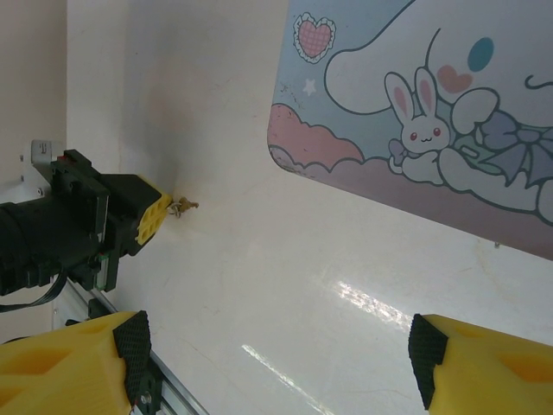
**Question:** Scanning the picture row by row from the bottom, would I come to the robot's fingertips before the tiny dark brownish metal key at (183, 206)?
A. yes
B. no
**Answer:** A

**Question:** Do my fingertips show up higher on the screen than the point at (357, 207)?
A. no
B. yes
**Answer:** A

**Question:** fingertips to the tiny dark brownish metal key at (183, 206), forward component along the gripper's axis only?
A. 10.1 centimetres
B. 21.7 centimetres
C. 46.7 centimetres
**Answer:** B

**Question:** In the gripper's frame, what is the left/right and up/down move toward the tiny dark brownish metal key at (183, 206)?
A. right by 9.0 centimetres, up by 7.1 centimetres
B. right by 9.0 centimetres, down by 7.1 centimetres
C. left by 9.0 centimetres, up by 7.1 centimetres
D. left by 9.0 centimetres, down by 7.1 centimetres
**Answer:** D

